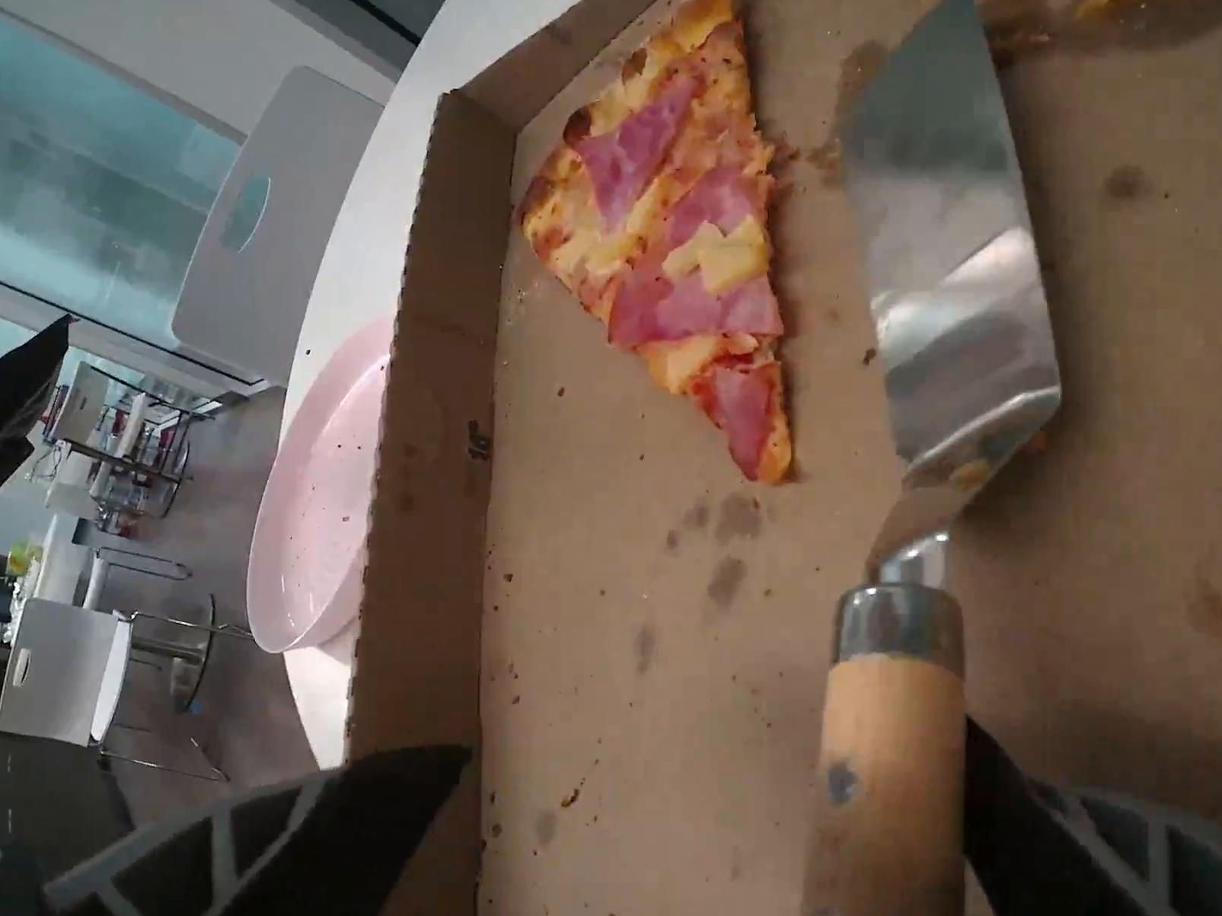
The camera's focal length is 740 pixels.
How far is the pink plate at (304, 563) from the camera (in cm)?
44.2
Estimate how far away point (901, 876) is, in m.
0.09
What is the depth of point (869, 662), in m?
0.10
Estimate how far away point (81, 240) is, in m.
2.35
